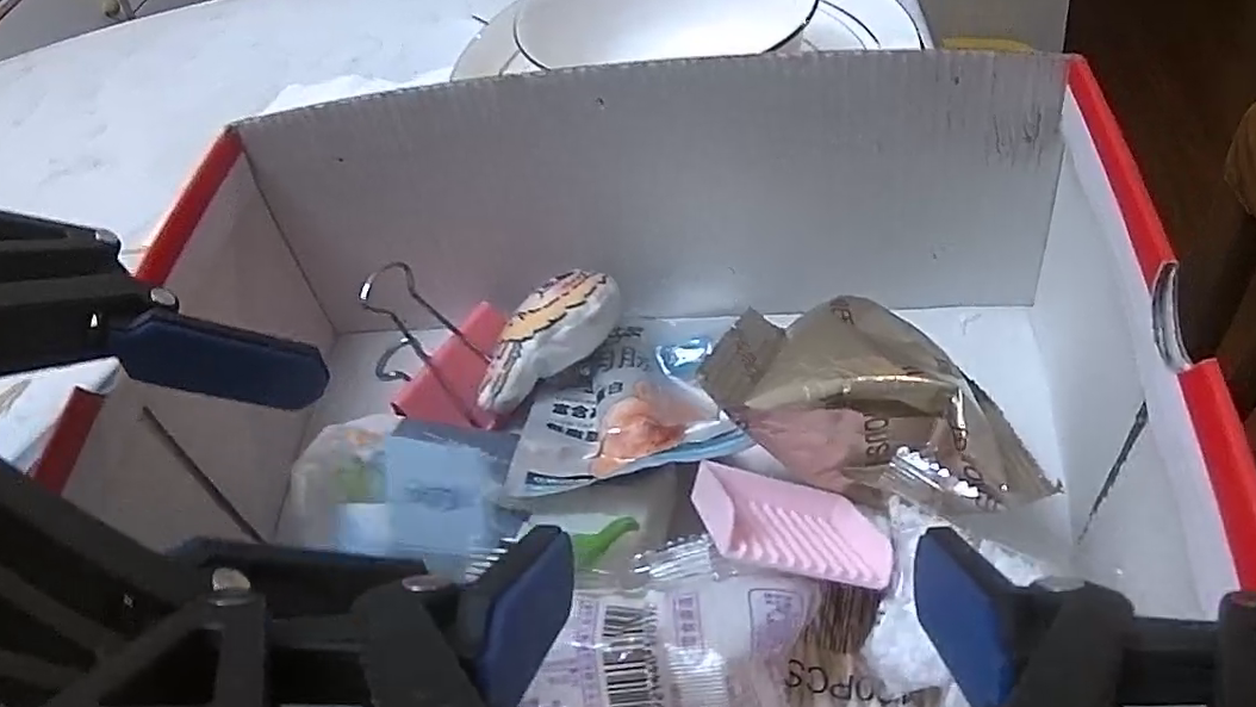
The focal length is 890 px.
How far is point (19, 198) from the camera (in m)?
0.456
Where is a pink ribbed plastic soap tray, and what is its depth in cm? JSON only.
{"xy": [797, 532], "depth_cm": 20.8}
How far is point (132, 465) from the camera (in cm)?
20.4
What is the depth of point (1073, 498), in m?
0.259
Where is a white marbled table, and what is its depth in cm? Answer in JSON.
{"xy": [124, 97], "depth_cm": 52.1}
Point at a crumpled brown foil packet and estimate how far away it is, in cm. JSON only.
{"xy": [863, 401], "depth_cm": 22.3}
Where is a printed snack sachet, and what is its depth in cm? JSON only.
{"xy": [636, 425], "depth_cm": 25.8}
